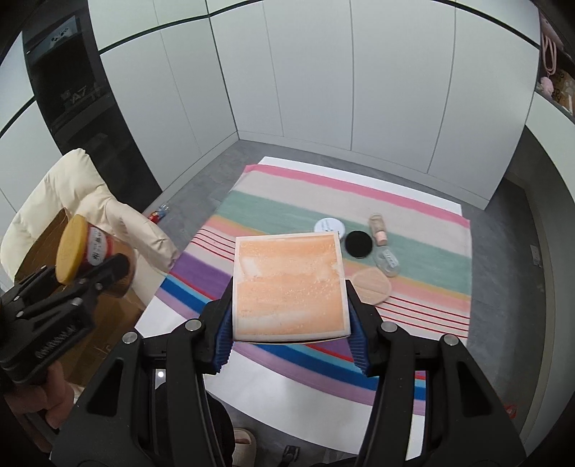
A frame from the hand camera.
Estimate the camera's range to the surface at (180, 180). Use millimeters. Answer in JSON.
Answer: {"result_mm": 1307}
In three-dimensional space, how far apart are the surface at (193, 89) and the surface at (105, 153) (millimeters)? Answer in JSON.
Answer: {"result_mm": 656}
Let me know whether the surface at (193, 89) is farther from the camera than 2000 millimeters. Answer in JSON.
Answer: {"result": false}
